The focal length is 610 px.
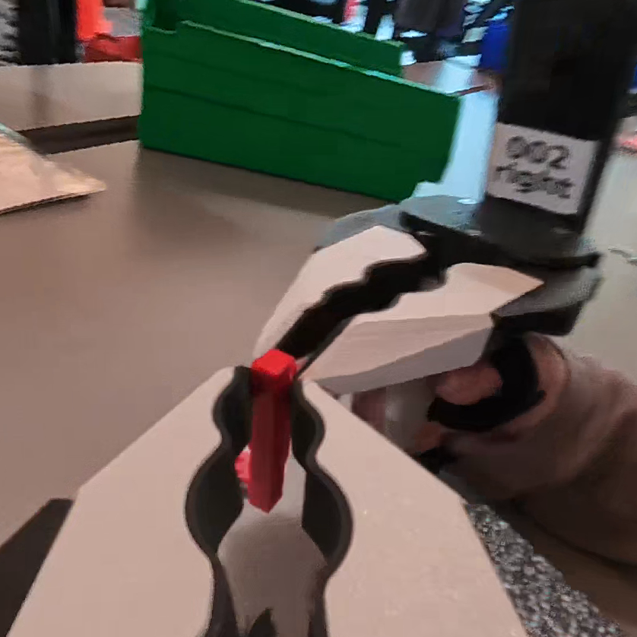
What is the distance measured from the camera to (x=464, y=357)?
0.601 ft

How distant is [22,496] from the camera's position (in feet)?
0.729

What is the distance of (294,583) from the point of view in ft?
0.742

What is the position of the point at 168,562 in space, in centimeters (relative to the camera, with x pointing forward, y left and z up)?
(7.7, 2.1, -3.4)

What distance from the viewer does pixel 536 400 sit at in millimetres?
230

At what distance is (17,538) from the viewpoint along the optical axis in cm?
8.0

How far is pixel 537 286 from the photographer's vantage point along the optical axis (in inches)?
8.37

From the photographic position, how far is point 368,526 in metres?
0.087

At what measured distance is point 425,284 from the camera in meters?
0.246

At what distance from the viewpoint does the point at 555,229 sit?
258mm
